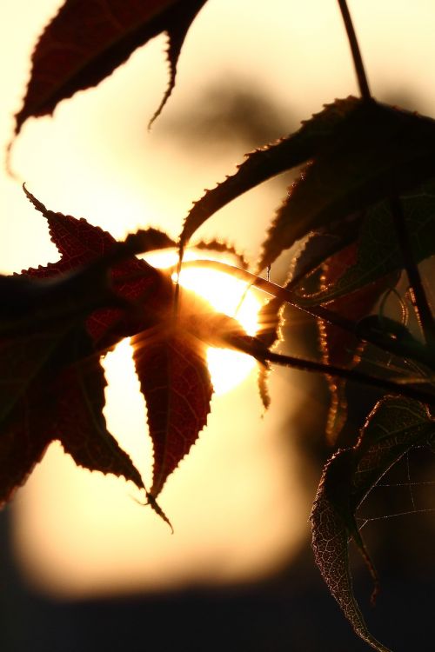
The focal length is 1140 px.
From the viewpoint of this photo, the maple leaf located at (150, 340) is 34 cm away.
